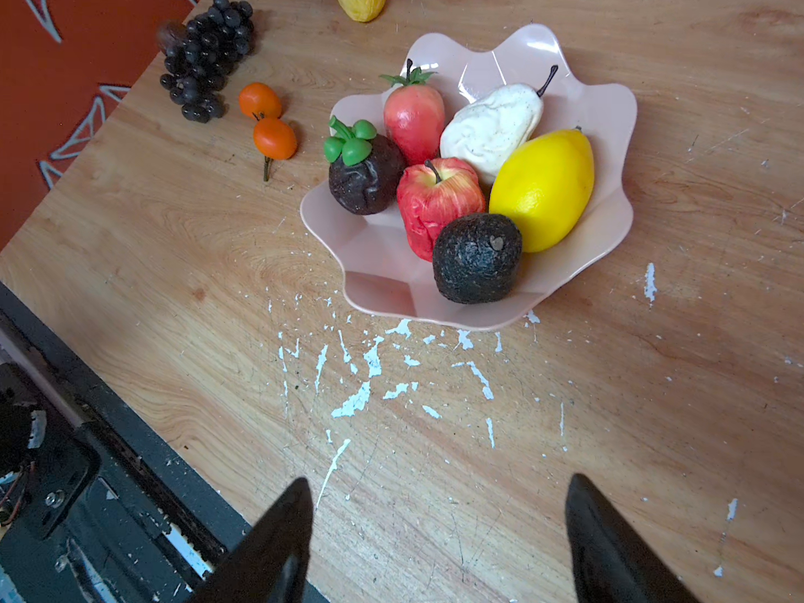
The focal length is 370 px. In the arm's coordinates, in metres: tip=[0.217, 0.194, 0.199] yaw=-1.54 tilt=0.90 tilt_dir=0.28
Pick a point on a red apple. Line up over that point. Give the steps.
Red apple: pixel (439, 193)
Going straight down, the gripper lands at: (514, 463)
Error right in the picture ~ -0.031 m
Error up in the picture ~ 0.165 m
Picture right, in the arm's axes = (cos(yaw), sin(yaw)) = (cos(-1.54), sin(-1.54)) = (0.031, -1.000)
Picture up, in the arm's axes = (-sin(yaw), cos(yaw)) = (1.000, 0.031)
Move = error right * picture right + error up * picture up = -0.031 * (0.031, -1.000) + 0.165 * (1.000, 0.031) = (0.164, 0.036) m
Target = tip + move = (0.217, 0.194) + (0.164, 0.036) = (0.381, 0.230) m
Distance to move = sqrt(0.164**2 + 0.036**2) = 0.168 m
Lined up before moving (within 0.02 m)? 0.168 >= 0.02, so no
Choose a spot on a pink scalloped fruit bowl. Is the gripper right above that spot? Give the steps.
Pink scalloped fruit bowl: pixel (388, 287)
Going straight down, the gripper lands at: (514, 463)
Error right in the picture ~ -0.080 m
Error up in the picture ~ 0.116 m
Picture right, in the arm's axes = (cos(yaw), sin(yaw)) = (cos(-1.54), sin(-1.54)) = (0.031, -1.000)
Picture up, in the arm's axes = (-sin(yaw), cos(yaw)) = (1.000, 0.031)
Move = error right * picture right + error up * picture up = -0.080 * (0.031, -1.000) + 0.116 * (1.000, 0.031) = (0.114, 0.084) m
Target = tip + move = (0.217, 0.194) + (0.114, 0.084) = (0.331, 0.278) m
Distance to move = sqrt(0.114**2 + 0.084**2) = 0.142 m
Lined up (within 0.02 m)? 0.142 >= 0.02, so no
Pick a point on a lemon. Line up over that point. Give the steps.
Lemon: pixel (546, 179)
Going straight down, the gripper lands at: (514, 463)
Error right in the picture ~ 0.042 m
Error up in the picture ~ 0.160 m
Picture right, in the arm's axes = (cos(yaw), sin(yaw)) = (cos(-1.54), sin(-1.54)) = (0.031, -1.000)
Picture up, in the arm's axes = (-sin(yaw), cos(yaw)) = (1.000, 0.031)
Move = error right * picture right + error up * picture up = 0.042 * (0.031, -1.000) + 0.160 * (1.000, 0.031) = (0.161, -0.037) m
Target = tip + move = (0.217, 0.194) + (0.161, -0.037) = (0.378, 0.157) m
Distance to move = sqrt(0.161**2 + (-0.037)**2) = 0.165 m
Lined up before moving (within 0.02 m)? 0.165 >= 0.02, so no
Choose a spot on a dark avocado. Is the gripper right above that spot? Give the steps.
Dark avocado: pixel (479, 241)
Going straight down, the gripper lands at: (514, 463)
Error right in the picture ~ 0.000 m
Error up in the picture ~ 0.111 m
Picture right, in the arm's axes = (cos(yaw), sin(yaw)) = (cos(-1.54), sin(-1.54)) = (0.031, -1.000)
Picture up, in the arm's axes = (-sin(yaw), cos(yaw)) = (1.000, 0.031)
Move = error right * picture right + error up * picture up = 0.000 * (0.031, -1.000) + 0.111 * (1.000, 0.031) = (0.111, 0.003) m
Target = tip + move = (0.217, 0.194) + (0.111, 0.003) = (0.328, 0.197) m
Distance to move = sqrt(0.111**2 + 0.003**2) = 0.111 m
Lined up (within 0.02 m)? 0.111 >= 0.02, so no
